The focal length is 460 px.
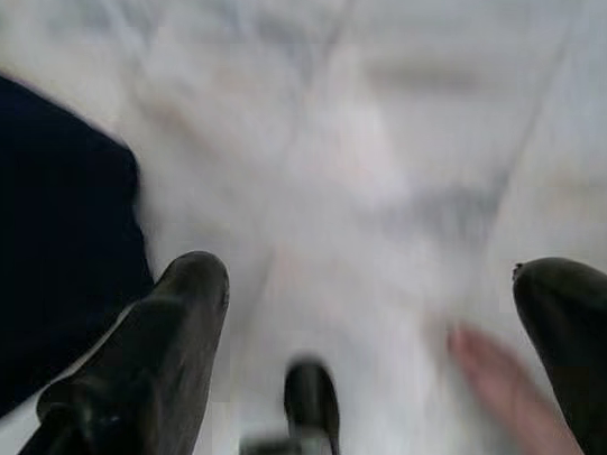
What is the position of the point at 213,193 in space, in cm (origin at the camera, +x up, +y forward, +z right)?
(5.3, 70.1, -14.0)

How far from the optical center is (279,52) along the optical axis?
720mm

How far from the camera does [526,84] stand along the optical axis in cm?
68.1

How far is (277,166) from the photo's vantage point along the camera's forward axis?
2.278 ft

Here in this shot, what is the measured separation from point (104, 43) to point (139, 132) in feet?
0.599

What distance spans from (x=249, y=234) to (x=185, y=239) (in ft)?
0.343

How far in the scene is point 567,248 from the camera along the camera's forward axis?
64.2 centimetres

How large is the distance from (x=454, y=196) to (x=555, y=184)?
0.483 feet

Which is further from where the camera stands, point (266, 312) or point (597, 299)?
point (266, 312)

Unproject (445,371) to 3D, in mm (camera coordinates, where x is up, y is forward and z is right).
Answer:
(-199, 620, 197)

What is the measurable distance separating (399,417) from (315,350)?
147 millimetres

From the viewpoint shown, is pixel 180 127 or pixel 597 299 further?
pixel 180 127

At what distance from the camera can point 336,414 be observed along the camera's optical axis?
1.968 feet

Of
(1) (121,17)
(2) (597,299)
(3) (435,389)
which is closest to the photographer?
(2) (597,299)

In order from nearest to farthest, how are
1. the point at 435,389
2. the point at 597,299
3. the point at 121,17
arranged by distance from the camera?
the point at 597,299 → the point at 435,389 → the point at 121,17

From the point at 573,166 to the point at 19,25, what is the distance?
3.155 feet

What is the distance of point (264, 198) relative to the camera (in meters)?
0.689

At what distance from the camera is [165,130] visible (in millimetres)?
724

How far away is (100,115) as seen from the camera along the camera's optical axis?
2.462 ft

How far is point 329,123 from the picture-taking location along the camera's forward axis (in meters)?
0.696

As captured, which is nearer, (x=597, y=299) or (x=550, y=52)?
(x=597, y=299)

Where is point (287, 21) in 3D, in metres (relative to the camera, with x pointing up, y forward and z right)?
(0.329, 0.726, -0.025)

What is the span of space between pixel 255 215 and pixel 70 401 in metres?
0.624
